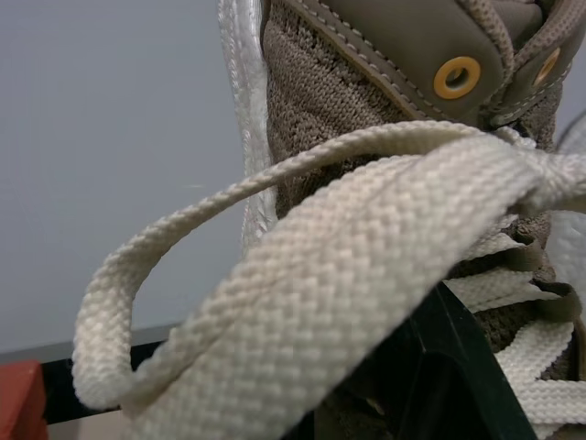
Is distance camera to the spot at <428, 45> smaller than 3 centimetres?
No.
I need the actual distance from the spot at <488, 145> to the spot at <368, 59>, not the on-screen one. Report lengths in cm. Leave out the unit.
3.1
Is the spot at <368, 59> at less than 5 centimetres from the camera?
No.
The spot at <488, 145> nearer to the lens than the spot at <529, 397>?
Yes.
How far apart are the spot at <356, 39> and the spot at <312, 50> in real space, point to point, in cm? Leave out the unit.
1.1
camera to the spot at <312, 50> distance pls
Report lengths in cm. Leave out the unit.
8.1
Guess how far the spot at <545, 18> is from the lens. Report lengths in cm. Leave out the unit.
7.5
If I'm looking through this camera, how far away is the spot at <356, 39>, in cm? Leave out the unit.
7.5
